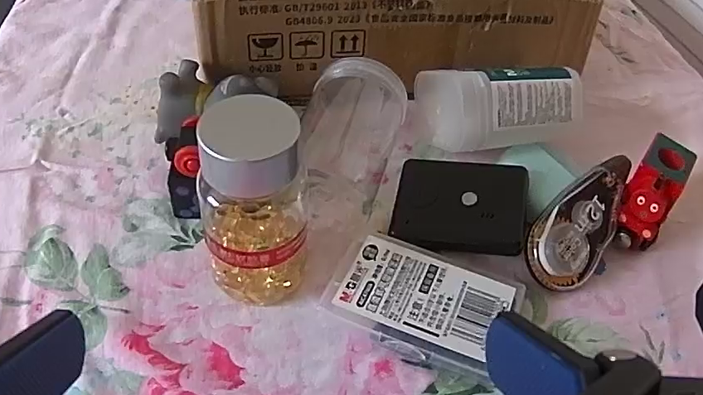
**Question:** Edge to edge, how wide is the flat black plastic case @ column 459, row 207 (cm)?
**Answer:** 6.8 cm

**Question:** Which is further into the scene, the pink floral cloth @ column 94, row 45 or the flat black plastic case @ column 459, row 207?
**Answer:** the pink floral cloth

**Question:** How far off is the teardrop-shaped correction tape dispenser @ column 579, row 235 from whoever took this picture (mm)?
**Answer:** 282 mm

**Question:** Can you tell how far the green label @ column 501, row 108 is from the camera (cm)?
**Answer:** 31.0 cm

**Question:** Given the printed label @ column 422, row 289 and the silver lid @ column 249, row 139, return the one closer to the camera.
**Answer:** the silver lid

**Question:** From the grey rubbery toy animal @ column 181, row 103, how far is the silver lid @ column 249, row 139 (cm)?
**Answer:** 11.7 cm

